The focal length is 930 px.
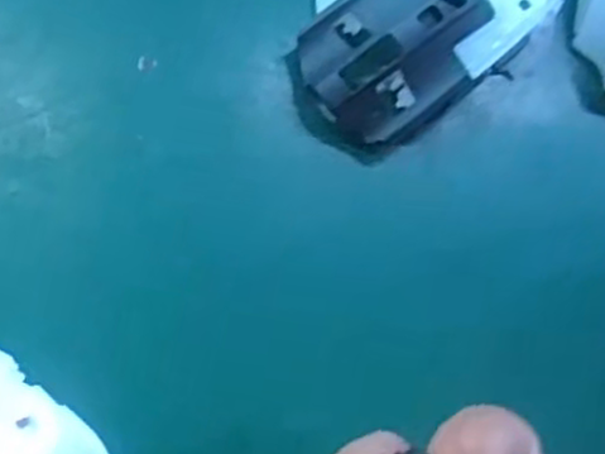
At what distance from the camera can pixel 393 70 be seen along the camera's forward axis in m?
0.356

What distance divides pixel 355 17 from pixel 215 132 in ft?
0.217

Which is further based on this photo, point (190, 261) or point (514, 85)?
point (514, 85)

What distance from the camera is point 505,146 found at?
39.0cm

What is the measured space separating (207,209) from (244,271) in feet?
0.090

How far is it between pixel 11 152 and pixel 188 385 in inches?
4.34

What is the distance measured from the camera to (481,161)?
0.387 m

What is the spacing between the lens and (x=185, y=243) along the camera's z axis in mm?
352

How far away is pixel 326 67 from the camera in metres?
0.360

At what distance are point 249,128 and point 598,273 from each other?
5.86 inches

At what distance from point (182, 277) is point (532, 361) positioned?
14.1cm

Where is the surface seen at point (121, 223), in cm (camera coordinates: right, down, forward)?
(-6.8, -0.2, 34.9)

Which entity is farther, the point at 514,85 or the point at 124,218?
the point at 514,85

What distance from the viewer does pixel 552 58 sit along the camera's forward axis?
1.308ft

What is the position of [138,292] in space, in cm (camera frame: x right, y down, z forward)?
(-6.2, 2.5, 34.7)

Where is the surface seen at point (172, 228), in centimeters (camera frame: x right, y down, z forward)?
(-5.0, 0.0, 35.2)

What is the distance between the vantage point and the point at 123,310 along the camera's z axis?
34.5cm

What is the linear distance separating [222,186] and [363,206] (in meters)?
0.055

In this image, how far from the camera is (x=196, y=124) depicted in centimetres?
36.2

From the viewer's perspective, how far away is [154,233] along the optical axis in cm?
35.1

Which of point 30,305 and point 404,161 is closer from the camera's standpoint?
point 30,305
